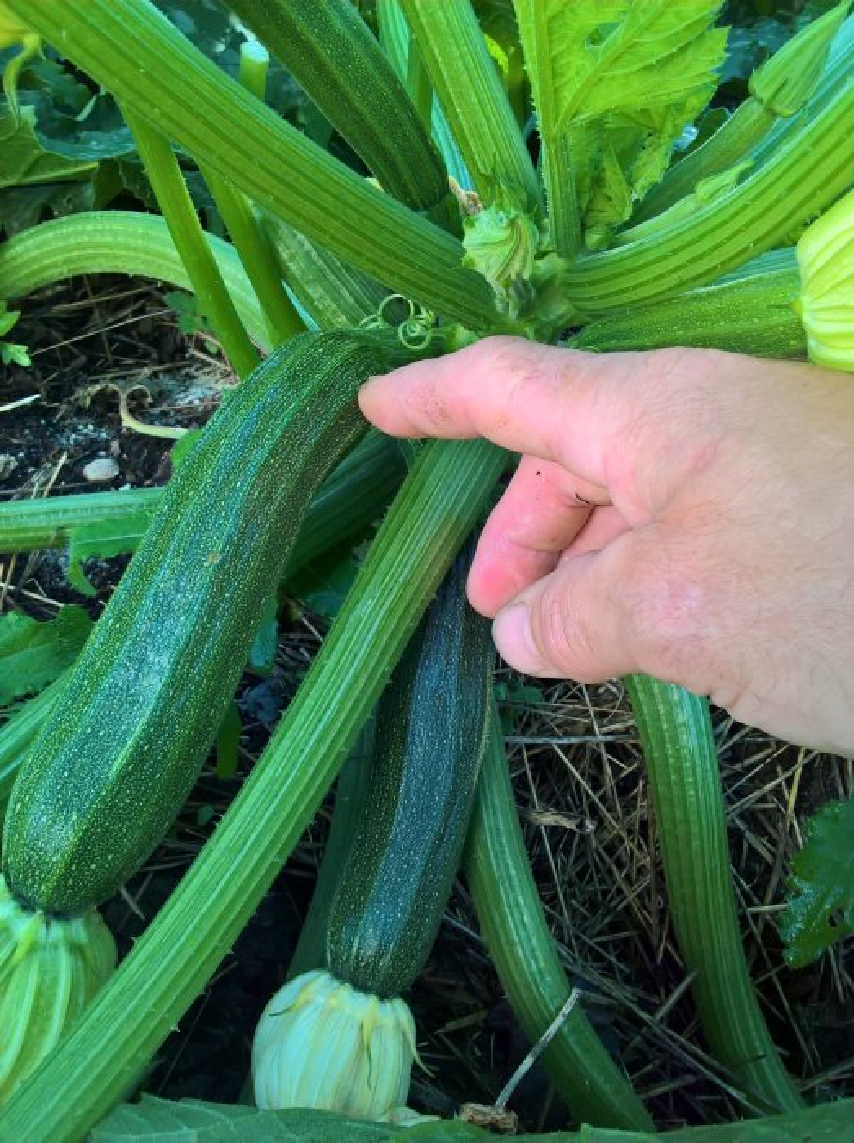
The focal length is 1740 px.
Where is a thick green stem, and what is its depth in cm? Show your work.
Pixel: (704, 887)
Edges: (655, 681), (760, 1106)
Size in the image = sqrt((760 - 655)^2 + (1106 - 681)^2) = 438 px
True size ≈ 16.0 cm
Distance from the camera = focal length * true size / size in the image = 1740 * 16.0 / 438 = 63.6 cm
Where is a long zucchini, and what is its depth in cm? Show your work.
Pixel: (386, 880)
Edges: (322, 1106), (464, 562)
Size in the image = sqrt((464 - 322)^2 + (1106 - 562)^2) = 562 px
True size ≈ 19.0 cm
Distance from the camera = focal length * true size / size in the image = 1740 * 19.0 / 562 = 58.8 cm
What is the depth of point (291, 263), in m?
0.649
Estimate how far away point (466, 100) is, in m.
0.566
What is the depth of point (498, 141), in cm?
57.2
